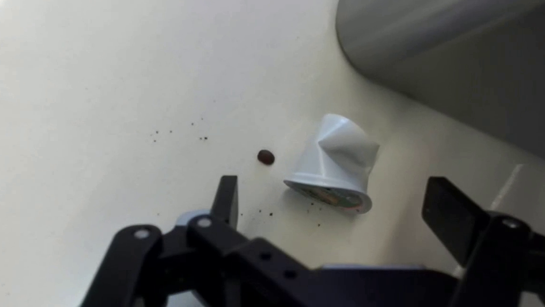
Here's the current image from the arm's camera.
Question: In this photo, does the loose bean near <266, 157> lie less than 6.3 inches from the point the shot was taken from? (Y/N)
Answer: N

Question: Checking: how far is the crumpled white k-cup near <336, 159> from my camera right now?
Answer: 7.3 inches from the camera.

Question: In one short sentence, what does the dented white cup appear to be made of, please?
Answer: It appears to be made of thin plastic.

Question: If you stretched a string from the crumpled white k-cup near <336, 159> straight to the loose bean near <266, 157>, how long would it be?
Answer: Roughly 1.7 inches in a straight line.

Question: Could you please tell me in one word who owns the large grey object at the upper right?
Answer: Unknown

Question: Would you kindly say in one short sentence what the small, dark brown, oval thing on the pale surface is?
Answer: It looks like a coffee bean.

Question: The surface at <381, 14> is less than 10 inches from camera, true? (Y/N)
Answer: Y

